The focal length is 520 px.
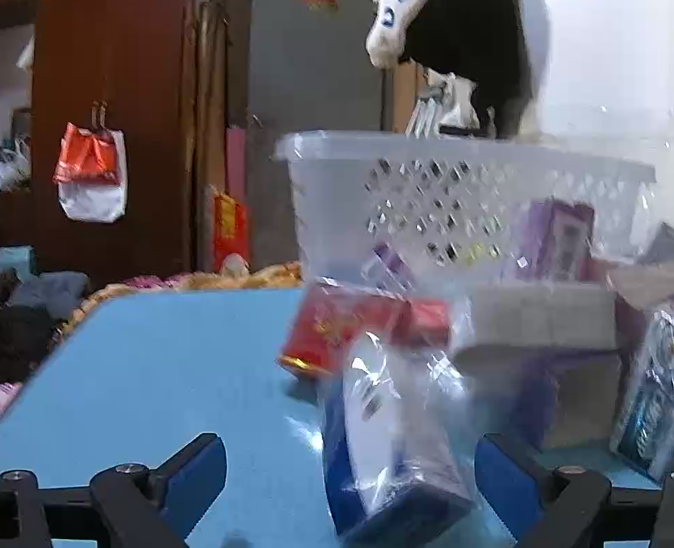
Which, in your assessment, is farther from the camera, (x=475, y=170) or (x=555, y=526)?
(x=475, y=170)

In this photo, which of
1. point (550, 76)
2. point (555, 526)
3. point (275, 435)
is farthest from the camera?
point (550, 76)

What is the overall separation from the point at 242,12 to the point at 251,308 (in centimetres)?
264.9

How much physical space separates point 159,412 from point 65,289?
50.29 inches

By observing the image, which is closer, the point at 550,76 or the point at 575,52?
the point at 575,52

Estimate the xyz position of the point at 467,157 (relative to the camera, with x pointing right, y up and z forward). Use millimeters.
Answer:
(78, 71, 299)

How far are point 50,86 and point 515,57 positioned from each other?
2035 millimetres

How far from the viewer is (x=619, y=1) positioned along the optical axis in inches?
37.05

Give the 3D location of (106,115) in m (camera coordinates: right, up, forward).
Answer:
(-1.078, 0.767, 2.177)

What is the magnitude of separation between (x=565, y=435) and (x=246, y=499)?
0.432 feet

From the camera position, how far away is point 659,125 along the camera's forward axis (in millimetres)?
886

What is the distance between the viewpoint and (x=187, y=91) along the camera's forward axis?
2366mm

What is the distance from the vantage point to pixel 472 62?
4.427 ft

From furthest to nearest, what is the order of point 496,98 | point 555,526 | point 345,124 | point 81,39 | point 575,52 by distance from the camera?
point 345,124 → point 81,39 → point 496,98 → point 575,52 → point 555,526

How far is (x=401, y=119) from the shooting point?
105.78 inches

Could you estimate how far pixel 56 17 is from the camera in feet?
6.565

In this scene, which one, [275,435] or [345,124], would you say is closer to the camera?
[275,435]

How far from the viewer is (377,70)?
2743mm

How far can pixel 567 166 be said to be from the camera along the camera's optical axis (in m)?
0.307

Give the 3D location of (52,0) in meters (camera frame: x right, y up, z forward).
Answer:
(-1.379, 1.370, 1.972)

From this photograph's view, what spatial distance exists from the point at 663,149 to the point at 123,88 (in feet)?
7.186

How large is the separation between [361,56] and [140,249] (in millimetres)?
1565

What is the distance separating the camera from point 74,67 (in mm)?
2087
